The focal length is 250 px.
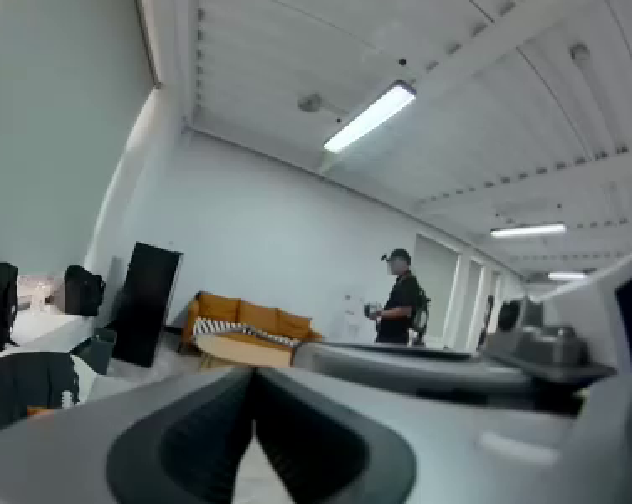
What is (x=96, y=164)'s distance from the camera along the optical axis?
130.1 cm

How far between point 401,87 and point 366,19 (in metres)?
0.543

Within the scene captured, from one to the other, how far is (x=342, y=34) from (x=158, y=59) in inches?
59.77

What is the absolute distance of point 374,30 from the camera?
1.478 metres

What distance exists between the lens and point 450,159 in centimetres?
287.6

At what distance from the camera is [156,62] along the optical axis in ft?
4.993

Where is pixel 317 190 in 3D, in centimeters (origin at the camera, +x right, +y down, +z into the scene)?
(4.2, -90.5, 367.1)

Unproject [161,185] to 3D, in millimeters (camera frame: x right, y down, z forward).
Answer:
(-1860, -838, 2635)

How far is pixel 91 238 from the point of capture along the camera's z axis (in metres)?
1.564

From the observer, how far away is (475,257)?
5377mm

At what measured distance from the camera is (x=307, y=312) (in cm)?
349.3

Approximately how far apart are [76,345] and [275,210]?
2.735m

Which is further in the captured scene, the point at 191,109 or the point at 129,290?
the point at 191,109

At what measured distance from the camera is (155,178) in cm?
227.5

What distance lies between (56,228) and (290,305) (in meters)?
2.807

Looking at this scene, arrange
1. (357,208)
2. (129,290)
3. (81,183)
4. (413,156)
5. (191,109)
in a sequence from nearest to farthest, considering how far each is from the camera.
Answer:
(81,183)
(129,290)
(191,109)
(413,156)
(357,208)

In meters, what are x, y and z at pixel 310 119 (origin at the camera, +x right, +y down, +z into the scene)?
(-0.007, -1.508, 2.704)

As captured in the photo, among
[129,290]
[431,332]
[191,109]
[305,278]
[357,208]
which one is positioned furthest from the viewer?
[431,332]

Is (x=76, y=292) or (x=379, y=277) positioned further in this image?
(x=379, y=277)

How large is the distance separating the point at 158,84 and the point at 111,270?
1.831 meters

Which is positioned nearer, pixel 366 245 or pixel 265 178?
pixel 265 178

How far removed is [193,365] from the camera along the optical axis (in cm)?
214.0

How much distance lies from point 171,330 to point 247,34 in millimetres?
3227
